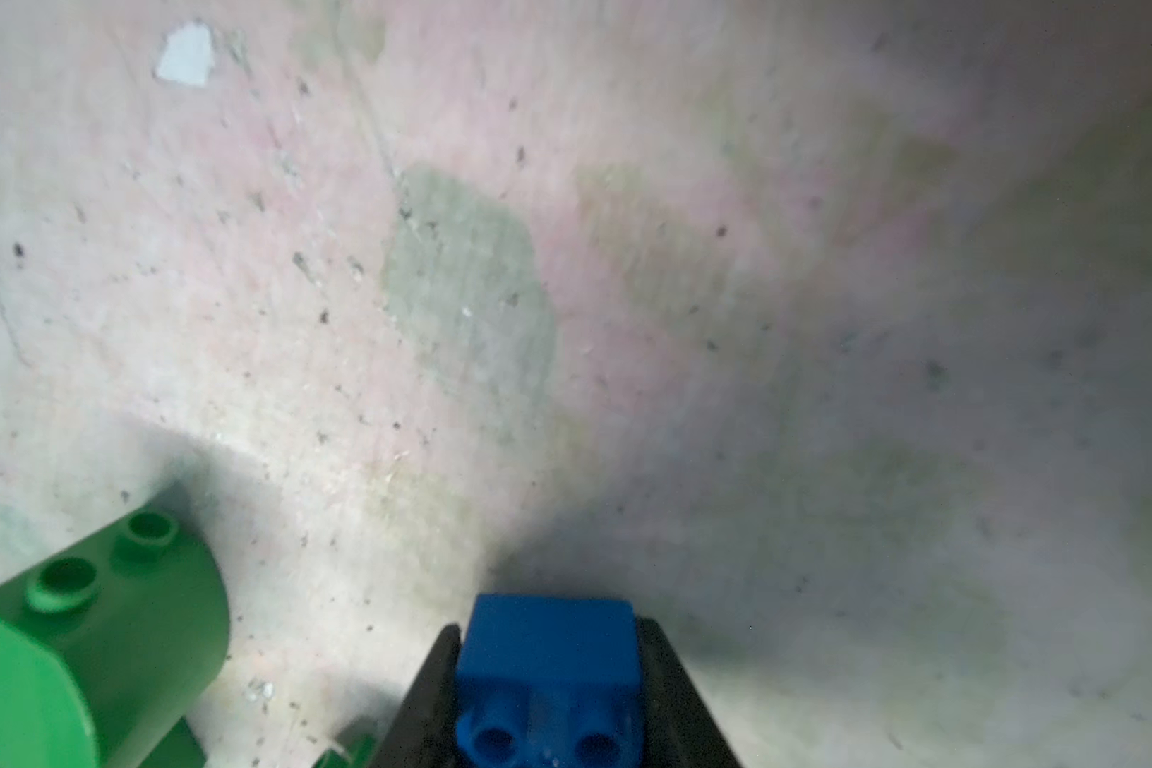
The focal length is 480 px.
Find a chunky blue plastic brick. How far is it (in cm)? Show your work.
Location: (548, 667)
Endpoints: (457, 686), (640, 686)
Size in the image = 640 - 457 = 183 px
Physical size ≈ 3.0 cm
Distance = focal length × physical size / size in the image = 480 × 3.0 / 183 = 7.9 cm
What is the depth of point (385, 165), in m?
0.087
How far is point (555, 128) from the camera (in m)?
0.083
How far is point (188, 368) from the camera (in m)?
0.098
